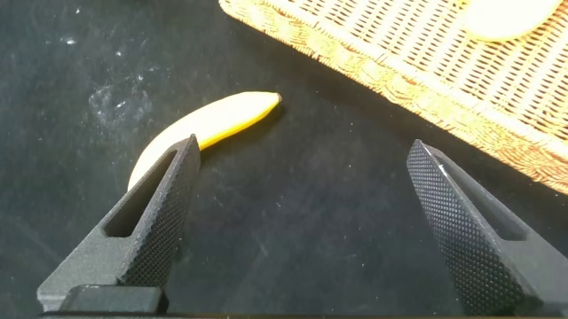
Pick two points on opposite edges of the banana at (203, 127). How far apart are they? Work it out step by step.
Actual span: about 14.6 cm
Endpoints: (136, 163), (272, 92)
Span in pixels = sqrt((272 - 136)^2 + (163 - 92)^2) = 153 px
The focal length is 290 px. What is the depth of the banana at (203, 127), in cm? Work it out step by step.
Distance from the camera = focal length * actual span / span in pixels = 290 * 14.6 / 153 = 27.7 cm
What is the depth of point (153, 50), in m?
0.310
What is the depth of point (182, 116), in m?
0.299
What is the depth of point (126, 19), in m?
0.318
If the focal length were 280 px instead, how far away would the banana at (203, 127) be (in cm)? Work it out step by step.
Distance from the camera = focal length * actual span / span in pixels = 280 * 14.6 / 153 = 26.7 cm
